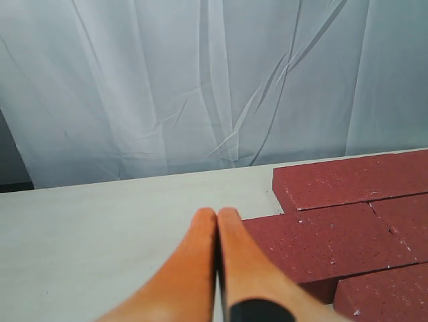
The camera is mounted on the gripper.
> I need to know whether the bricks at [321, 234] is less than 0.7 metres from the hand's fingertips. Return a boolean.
true
